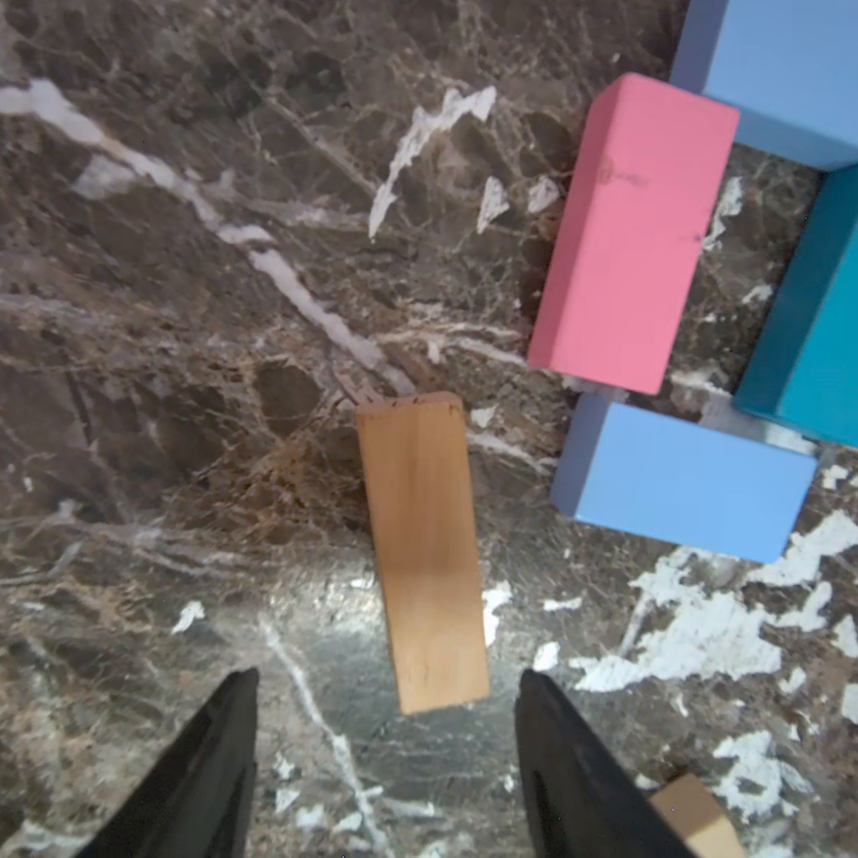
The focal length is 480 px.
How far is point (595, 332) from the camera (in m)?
0.110
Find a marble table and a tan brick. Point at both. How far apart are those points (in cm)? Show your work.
Marble table: at (14, 371), depth ≈ 11.2 cm
Tan brick: at (422, 549), depth ≈ 11.5 cm
Gap in the image plane ≈ 10.3 cm
Depth gap = 11.5 - 11.2 = 0.3 cm
Total distance = √(gap in the image plane² + depth gap²) = √(10.3² + 0.3²) = 10.3 cm
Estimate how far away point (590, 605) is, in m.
0.140
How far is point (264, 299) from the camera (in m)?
0.115
